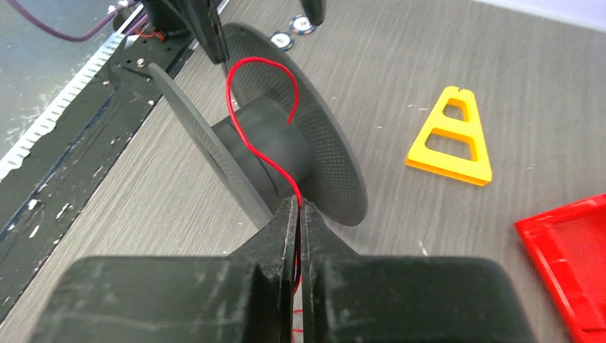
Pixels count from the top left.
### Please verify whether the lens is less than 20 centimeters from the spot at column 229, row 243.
No

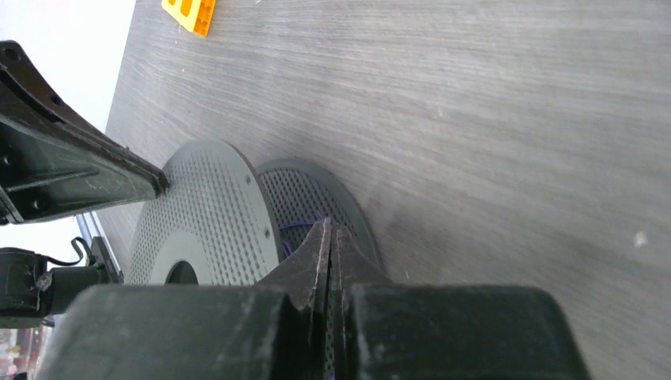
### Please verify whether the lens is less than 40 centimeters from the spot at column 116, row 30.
No

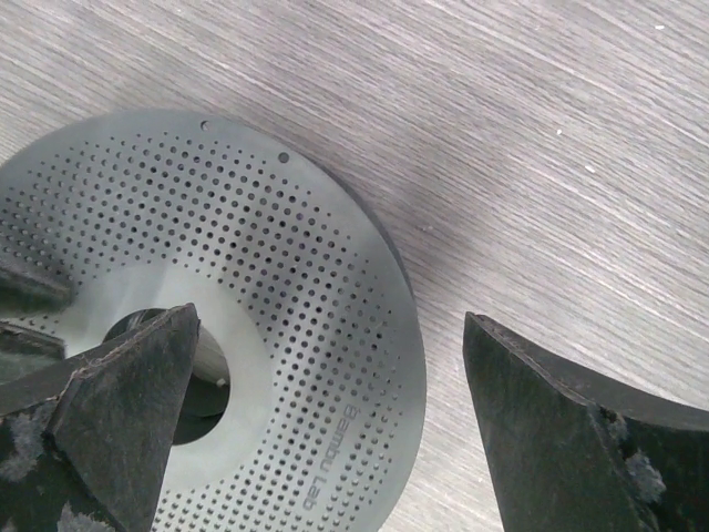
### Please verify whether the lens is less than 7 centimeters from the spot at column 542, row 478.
No

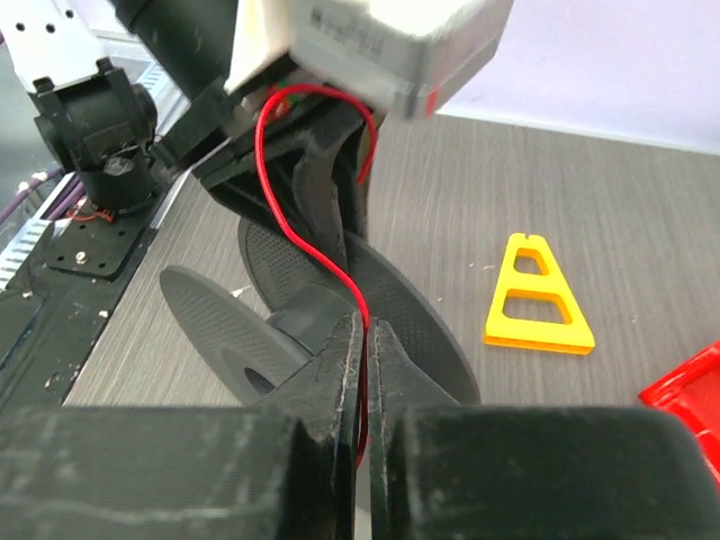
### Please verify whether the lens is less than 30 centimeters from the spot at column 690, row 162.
No

